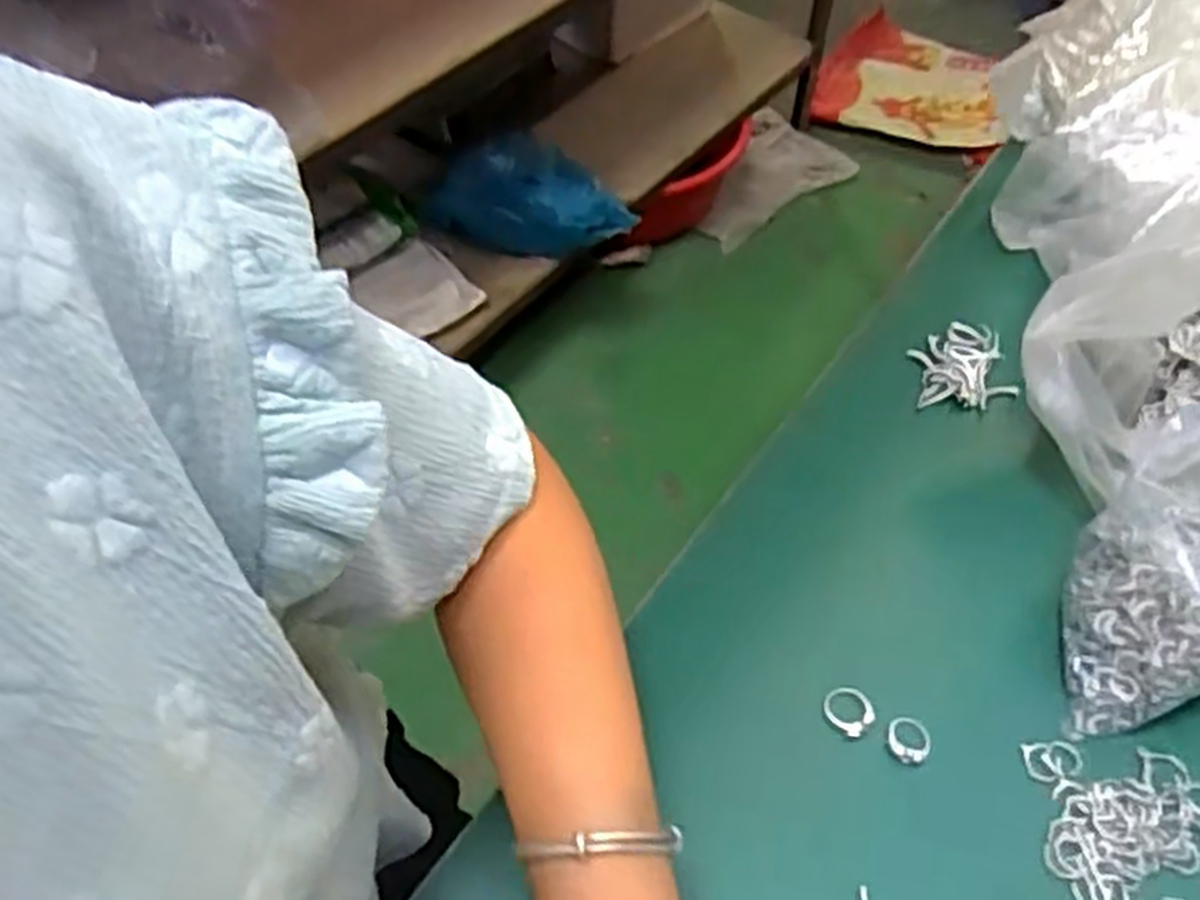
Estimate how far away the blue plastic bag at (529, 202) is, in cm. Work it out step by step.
Opposite edges: (453, 160), (628, 231)
Physical size ≈ 27.3 cm
Apparent size = √((628 - 453)² + (231 - 160)²) = 189 px
Focal length ≈ 970 px
Distance from the camera = focal length · physical size / apparent size = 970 · 27.3 / 189 = 140.1 cm
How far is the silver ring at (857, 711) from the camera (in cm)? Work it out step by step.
Opposite edges: (826, 693), (869, 728)
Physical size ≈ 2.6 cm
Apparent size = √((869 - 826)² + (728 - 693)²) = 55 px
Distance from the camera = focal length · physical size / apparent size = 970 · 2.6 / 55 = 45.9 cm
